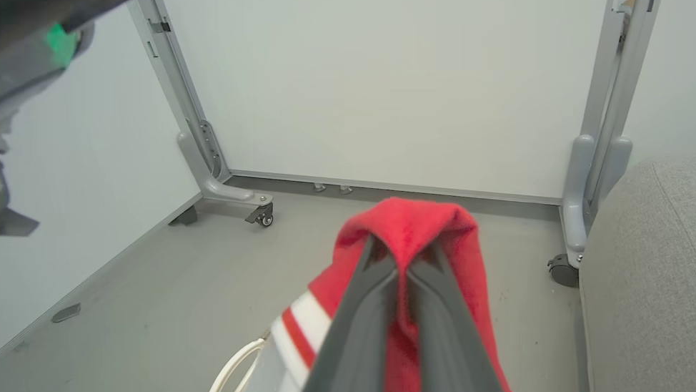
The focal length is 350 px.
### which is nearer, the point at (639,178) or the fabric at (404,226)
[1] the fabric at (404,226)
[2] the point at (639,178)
1

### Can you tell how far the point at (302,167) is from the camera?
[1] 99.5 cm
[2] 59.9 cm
1

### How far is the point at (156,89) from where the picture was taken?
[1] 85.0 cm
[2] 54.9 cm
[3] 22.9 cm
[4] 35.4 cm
1

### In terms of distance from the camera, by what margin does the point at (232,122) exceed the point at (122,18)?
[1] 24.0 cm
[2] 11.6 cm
1

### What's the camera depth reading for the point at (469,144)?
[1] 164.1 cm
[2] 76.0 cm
2

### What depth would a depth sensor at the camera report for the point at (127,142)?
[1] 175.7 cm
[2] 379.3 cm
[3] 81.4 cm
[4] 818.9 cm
3

